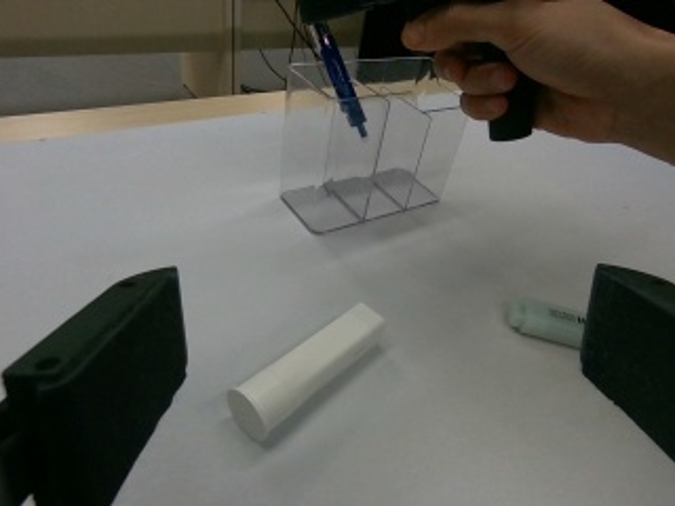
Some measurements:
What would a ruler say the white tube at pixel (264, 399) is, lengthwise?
approx. 8.9 cm
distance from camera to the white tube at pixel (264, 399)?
approx. 19.7 cm
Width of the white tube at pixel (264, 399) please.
approx. 2.2 cm
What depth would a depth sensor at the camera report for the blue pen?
approx. 27.3 cm
